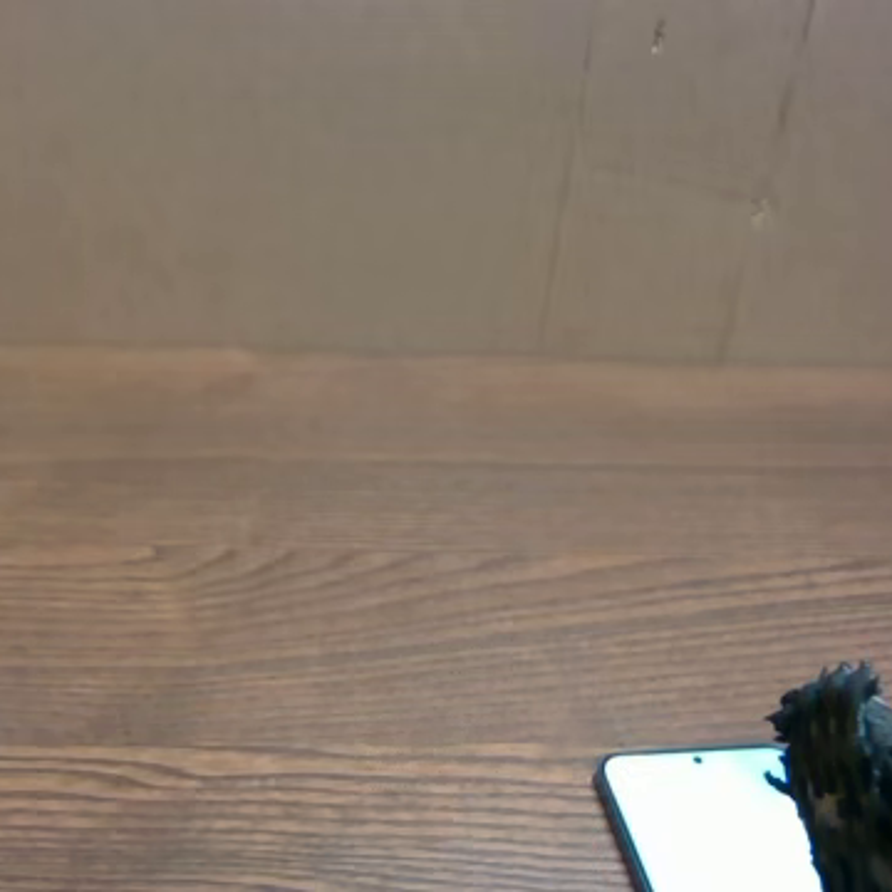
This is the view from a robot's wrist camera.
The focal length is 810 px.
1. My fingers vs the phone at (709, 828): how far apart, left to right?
From here, 0.121 metres to the right.
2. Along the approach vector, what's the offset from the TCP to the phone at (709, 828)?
0.117 metres along the approach axis.
